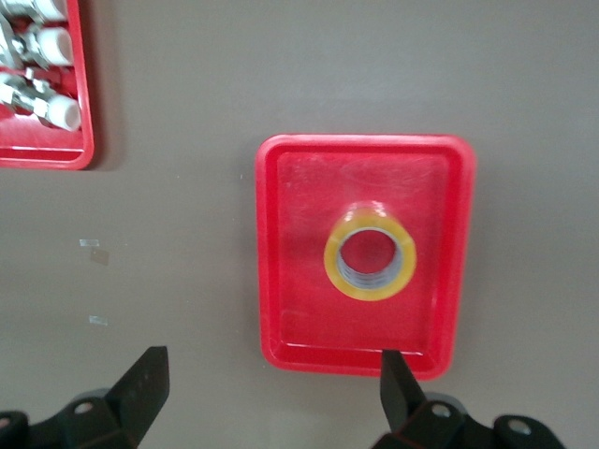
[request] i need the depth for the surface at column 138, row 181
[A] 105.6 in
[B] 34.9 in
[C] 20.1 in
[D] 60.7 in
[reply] [C]
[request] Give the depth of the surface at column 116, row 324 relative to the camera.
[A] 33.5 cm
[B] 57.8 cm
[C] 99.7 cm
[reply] [B]
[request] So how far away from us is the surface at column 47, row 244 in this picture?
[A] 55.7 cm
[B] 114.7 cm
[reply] [A]
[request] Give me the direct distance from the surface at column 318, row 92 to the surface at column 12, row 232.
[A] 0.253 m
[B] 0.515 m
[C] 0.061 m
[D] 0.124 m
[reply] [B]
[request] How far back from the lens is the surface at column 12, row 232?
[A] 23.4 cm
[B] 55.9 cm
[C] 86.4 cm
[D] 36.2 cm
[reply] [B]
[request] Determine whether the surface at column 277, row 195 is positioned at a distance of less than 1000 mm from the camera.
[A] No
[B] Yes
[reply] [B]
